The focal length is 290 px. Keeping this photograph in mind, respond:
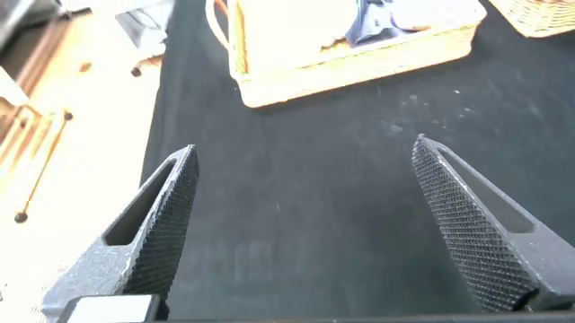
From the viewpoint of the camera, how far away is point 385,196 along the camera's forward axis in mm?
373

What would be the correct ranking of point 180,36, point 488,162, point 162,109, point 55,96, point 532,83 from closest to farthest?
point 488,162 → point 532,83 → point 162,109 → point 180,36 → point 55,96

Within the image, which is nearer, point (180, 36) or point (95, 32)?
point (180, 36)

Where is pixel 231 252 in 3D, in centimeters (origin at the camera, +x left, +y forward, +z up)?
(6.6, 38.2, -12.1)

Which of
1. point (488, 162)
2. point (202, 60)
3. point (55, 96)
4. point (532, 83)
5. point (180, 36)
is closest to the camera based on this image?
point (488, 162)

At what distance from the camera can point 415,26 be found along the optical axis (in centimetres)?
49.0

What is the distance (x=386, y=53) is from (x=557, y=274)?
43.9 centimetres

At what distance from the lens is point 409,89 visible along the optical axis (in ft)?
1.506

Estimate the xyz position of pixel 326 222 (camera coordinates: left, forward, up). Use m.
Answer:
(-0.058, 0.374, -0.079)

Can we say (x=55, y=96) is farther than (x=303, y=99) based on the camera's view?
Yes

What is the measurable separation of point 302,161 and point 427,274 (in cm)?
21.3

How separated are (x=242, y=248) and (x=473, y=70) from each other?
1.451 feet

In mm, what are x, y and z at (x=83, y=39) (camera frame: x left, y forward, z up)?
(1800, 2603, 1102)

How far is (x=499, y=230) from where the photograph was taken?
7.6 cm

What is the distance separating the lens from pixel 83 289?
67 millimetres

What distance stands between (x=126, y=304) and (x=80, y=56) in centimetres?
309.4

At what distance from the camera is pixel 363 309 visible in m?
0.313

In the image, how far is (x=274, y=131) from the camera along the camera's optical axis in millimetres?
476

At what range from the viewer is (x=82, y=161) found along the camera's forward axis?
1.822m

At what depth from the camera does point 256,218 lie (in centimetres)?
39.9

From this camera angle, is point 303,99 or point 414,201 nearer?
point 414,201

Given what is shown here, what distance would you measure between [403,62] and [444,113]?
10.9cm

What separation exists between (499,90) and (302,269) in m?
0.381
